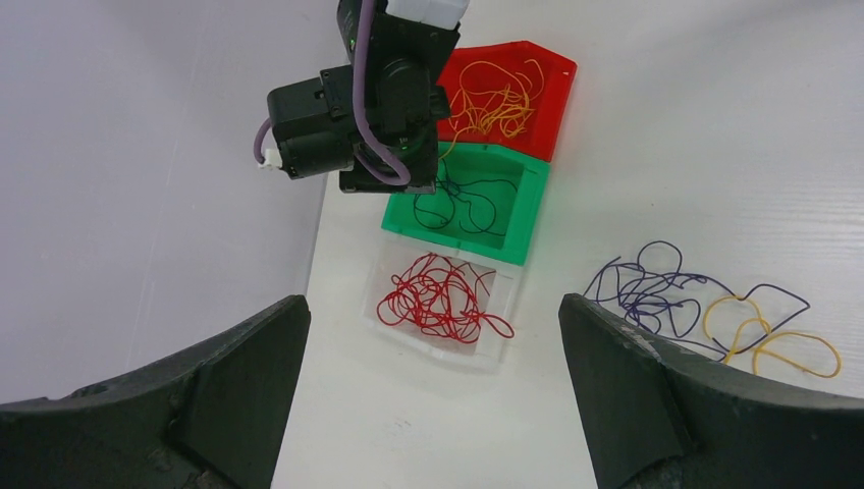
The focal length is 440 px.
How much lateral travel brings the tool tip in line with the green tray at (478,221)? Roughly is fine.
Answer:
Right: 2 in.
What forward advance puts the fingertips level with the green tray at (478,221)? Roughly is fine.
Answer:
12 in.
